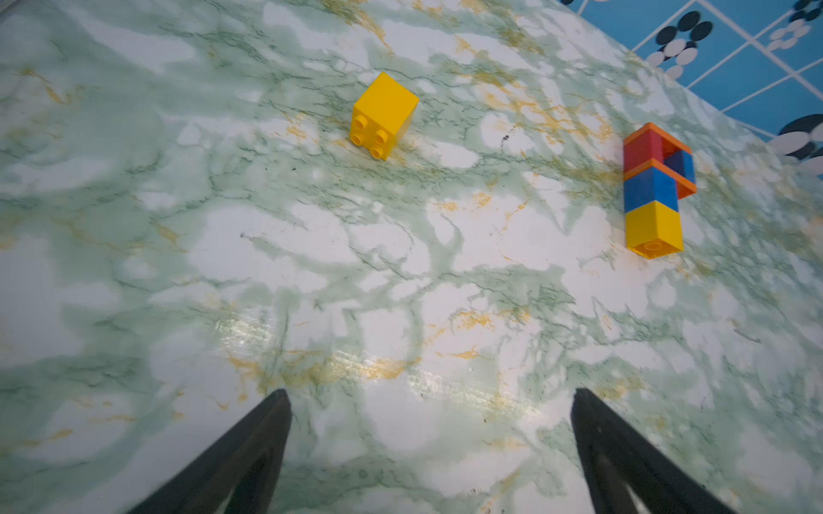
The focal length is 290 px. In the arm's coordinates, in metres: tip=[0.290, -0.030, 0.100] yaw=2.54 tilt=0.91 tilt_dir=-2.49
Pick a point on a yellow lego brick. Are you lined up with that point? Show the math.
Yellow lego brick: pixel (384, 108)
Spot straight below the gripper: (370, 386)
Gap right in the picture ≈ -0.008 m (measured parallel to the ground, though from here the point appears right of the landing spot)
Gap up in the picture ≈ 0.165 m
Picture right, in the arm's axes = (cos(yaw), sin(yaw)) = (cos(2.54), sin(2.54)) = (-0.824, 0.566)
Picture up, in the arm's axes = (-sin(yaw), cos(yaw)) = (-0.566, -0.824)
Move = gap right × picture right + gap up × picture up = -0.008 × (-0.824, 0.566) + 0.165 × (-0.566, -0.824) = (-0.087, -0.140) m
Goal = tip + move = (0.290, -0.030) + (-0.087, -0.140) = (0.203, -0.170) m
Length of the move = √((-0.087)² + (-0.140)²) = 0.165 m
Lined up (within 0.02 m)? 0.165 ≥ 0.02, so no
